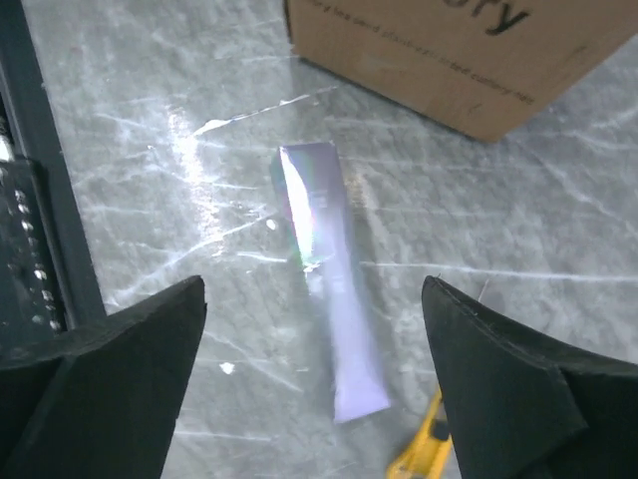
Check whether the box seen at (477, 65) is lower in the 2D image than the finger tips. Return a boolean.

False

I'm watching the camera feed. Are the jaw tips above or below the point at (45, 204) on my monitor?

Below

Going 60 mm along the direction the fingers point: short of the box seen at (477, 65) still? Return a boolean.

True

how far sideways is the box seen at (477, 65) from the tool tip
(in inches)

Right 3.4 in

